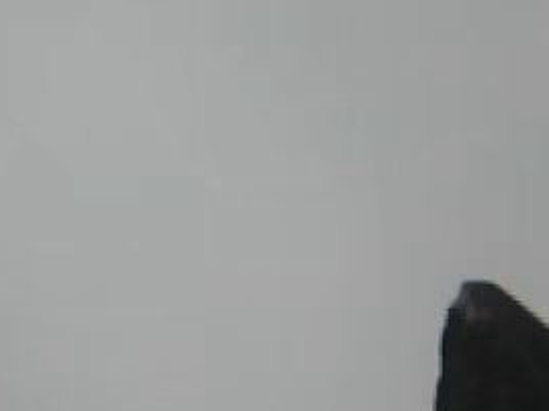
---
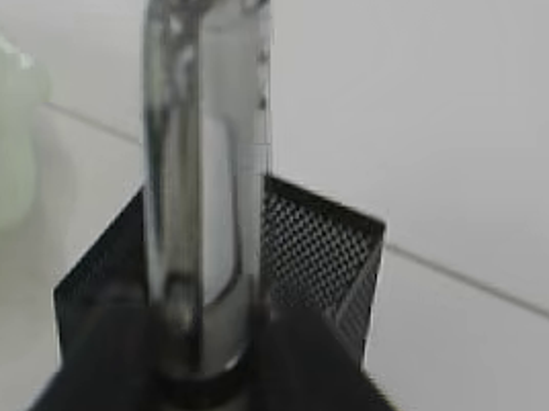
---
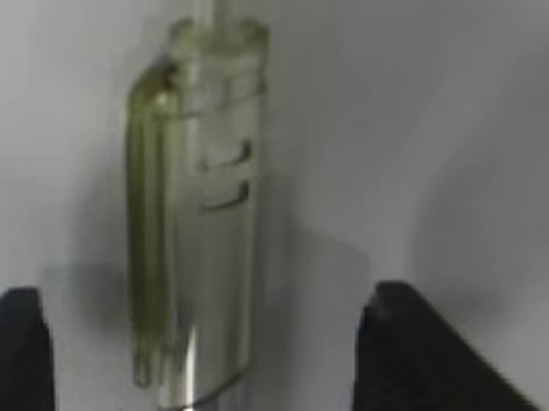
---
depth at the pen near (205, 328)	11.7cm
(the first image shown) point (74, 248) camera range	37.8cm
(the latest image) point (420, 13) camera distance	11.2cm
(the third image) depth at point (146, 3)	11.1cm
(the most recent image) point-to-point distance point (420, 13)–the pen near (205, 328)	4.3cm
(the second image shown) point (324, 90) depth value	50.0cm
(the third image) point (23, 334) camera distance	10.0cm
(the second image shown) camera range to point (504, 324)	41.2cm
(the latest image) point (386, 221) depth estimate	12.5cm
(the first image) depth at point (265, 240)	38.5cm
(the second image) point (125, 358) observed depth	9.6cm
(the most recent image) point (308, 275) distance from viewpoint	12.8cm
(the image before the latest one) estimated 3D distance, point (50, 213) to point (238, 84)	35.1cm
